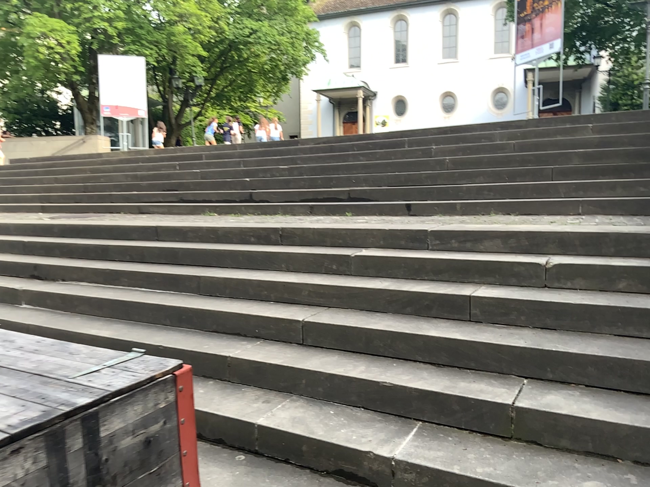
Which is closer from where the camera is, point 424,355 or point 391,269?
point 424,355

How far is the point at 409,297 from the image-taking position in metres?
3.08

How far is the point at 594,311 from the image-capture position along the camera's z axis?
100 inches

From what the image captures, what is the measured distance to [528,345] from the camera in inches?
96.3

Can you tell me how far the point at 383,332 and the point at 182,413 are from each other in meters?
1.47

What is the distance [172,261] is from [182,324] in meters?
1.02

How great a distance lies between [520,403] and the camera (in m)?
2.20

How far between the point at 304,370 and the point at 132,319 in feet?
4.84

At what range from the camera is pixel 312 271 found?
11.9 ft

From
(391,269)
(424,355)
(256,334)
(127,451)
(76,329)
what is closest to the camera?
(127,451)

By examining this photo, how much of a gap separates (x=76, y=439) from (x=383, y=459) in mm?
1233

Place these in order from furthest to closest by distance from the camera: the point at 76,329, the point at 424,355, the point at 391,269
the point at 76,329
the point at 391,269
the point at 424,355

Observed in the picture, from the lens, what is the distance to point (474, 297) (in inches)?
114

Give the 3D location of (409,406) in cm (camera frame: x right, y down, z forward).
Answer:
(40, 72, 240)

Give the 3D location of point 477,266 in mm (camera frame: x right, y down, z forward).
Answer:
(926, 133, 3180)

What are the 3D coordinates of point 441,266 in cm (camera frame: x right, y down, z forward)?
(74, 14, 327)

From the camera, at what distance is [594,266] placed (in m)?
2.85

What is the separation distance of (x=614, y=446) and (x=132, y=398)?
173 cm

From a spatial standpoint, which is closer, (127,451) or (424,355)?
(127,451)

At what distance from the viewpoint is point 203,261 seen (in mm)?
4152

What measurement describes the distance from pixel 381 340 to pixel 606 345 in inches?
40.8

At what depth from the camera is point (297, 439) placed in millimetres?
2311
